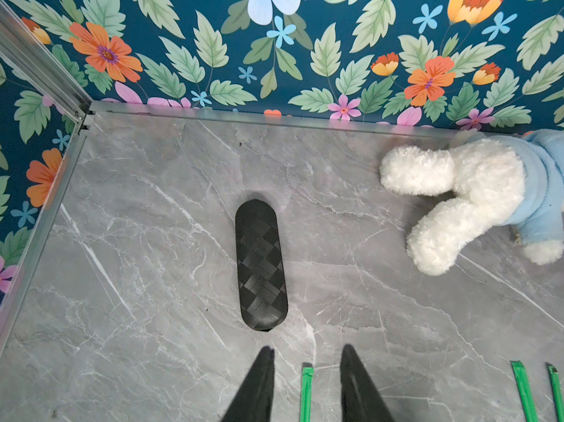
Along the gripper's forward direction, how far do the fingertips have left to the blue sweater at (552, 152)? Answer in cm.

25.1 centimetres.

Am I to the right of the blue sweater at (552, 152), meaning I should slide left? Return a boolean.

False

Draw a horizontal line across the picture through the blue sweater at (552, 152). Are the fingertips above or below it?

Below.

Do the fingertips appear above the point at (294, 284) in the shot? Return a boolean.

False.

